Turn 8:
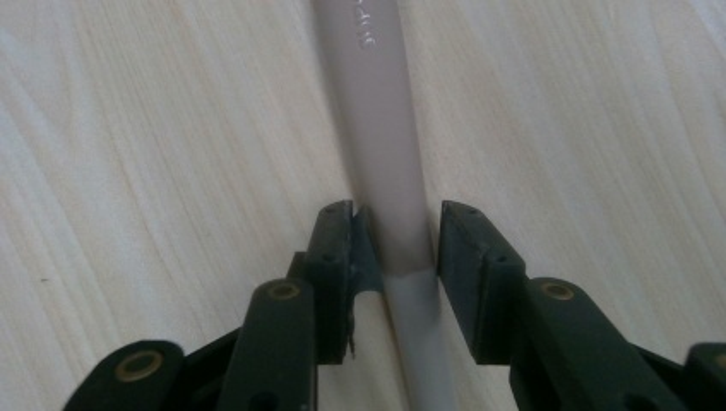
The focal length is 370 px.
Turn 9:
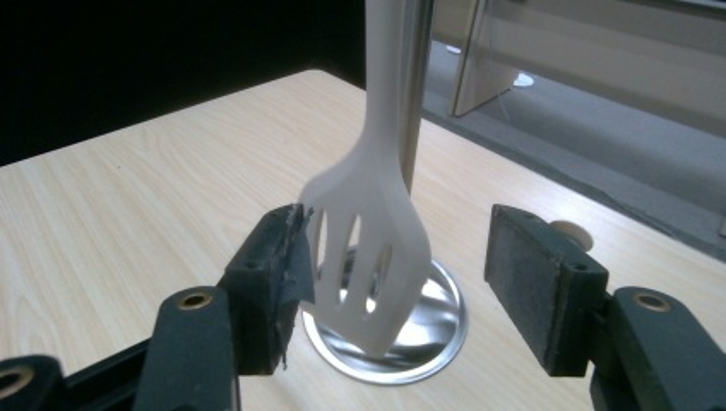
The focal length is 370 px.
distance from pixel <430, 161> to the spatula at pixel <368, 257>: 36.2 cm
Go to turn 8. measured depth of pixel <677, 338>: 12.0 cm
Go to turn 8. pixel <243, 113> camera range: 12.0 cm
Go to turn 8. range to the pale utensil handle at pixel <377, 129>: 11.1 cm
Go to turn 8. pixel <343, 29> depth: 11.0 cm
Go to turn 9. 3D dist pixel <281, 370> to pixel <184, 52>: 68.7 cm
